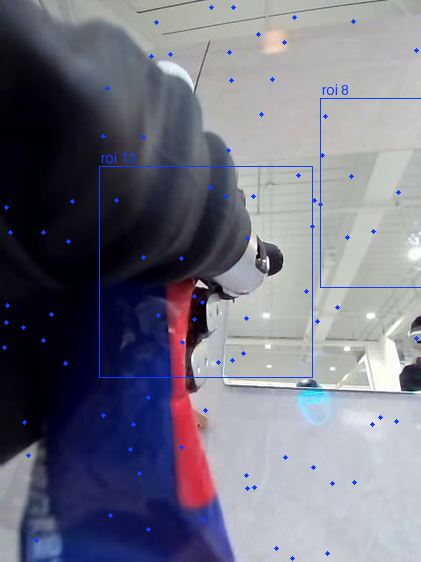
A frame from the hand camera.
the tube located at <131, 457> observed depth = 0.07 m
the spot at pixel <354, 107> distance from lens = 0.69 m
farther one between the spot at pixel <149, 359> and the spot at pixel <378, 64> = the spot at pixel <378, 64>
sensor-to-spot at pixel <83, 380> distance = 0.07 m
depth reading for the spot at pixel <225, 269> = 0.10 m
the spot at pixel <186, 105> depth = 0.07 m
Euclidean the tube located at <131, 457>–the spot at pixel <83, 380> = 0.02 m
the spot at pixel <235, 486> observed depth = 0.38 m
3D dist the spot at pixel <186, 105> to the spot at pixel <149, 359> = 0.07 m
